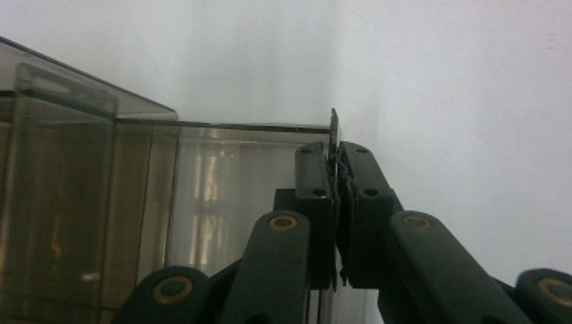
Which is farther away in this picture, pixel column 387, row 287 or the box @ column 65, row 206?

The box @ column 65, row 206.

